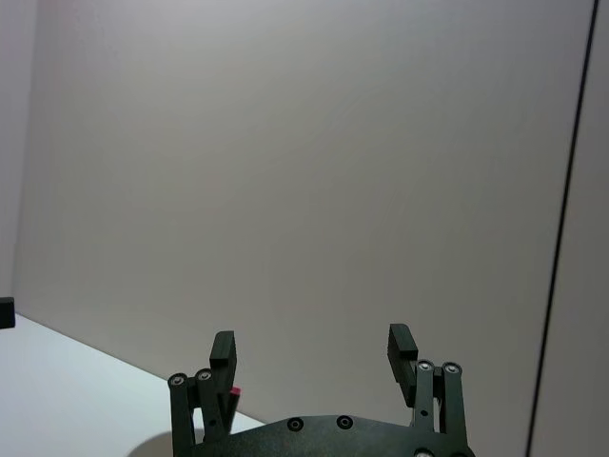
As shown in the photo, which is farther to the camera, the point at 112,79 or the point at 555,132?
the point at 112,79

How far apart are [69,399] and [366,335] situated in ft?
1.36

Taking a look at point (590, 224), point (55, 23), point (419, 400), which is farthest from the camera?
point (55, 23)

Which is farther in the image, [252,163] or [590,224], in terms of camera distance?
[252,163]

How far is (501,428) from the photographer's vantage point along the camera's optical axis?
0.38m

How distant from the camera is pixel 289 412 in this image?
0.50 m

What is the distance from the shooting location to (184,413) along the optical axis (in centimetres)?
12.7

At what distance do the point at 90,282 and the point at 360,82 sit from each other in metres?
0.60

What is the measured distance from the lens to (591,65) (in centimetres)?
34.3

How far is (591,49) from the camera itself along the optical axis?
346 mm

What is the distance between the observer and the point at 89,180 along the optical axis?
71.1cm

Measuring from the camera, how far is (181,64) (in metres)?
0.60

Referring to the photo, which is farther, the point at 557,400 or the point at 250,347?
the point at 250,347

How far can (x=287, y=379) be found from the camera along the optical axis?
500 millimetres

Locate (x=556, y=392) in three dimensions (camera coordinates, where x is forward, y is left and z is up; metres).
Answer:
(0.353, -0.242, -0.156)

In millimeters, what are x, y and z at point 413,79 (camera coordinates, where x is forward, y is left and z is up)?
(426, -127, 170)

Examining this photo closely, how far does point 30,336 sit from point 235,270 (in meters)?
0.45

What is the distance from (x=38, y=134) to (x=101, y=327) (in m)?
0.45

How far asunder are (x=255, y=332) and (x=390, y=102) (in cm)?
35.1

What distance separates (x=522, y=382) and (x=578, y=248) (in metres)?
0.14

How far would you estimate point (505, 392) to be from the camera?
37.4cm

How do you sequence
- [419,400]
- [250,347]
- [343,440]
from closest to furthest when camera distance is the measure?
[343,440] → [419,400] → [250,347]

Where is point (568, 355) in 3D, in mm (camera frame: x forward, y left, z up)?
(349, -250, -119)
